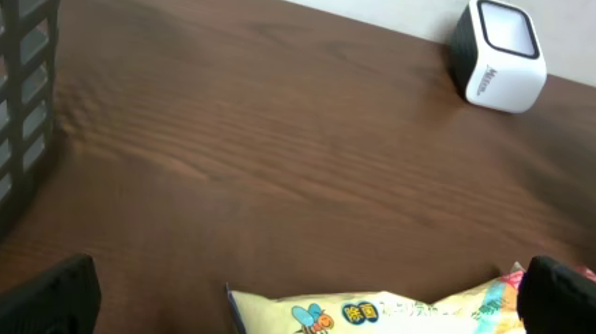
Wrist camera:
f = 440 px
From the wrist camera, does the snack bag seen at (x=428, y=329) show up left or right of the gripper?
For the snack bag, it's right.
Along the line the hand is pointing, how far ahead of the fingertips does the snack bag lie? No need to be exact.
81 millimeters ahead.
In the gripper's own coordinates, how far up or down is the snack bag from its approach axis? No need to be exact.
115 millimeters down.
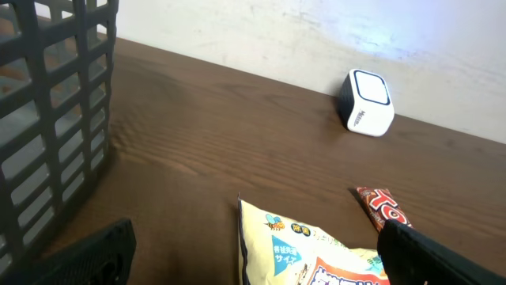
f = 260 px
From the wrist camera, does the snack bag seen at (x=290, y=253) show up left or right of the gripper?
For the snack bag seen at (x=290, y=253), it's right.
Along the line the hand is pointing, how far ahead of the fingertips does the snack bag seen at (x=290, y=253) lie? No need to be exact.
71 millimeters ahead.
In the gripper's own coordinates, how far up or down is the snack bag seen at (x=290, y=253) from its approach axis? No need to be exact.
94 millimeters down.
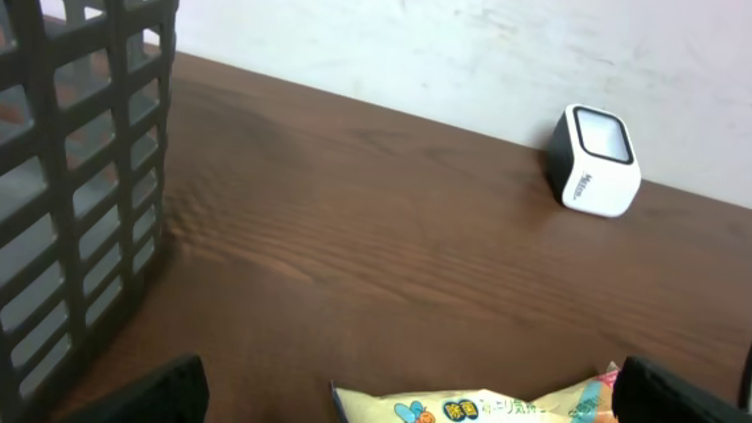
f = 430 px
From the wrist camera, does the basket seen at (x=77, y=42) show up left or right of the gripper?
For the basket, it's left.
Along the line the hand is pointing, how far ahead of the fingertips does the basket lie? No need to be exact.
66 millimeters ahead.
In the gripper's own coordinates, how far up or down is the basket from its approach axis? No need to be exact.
66 millimeters up.
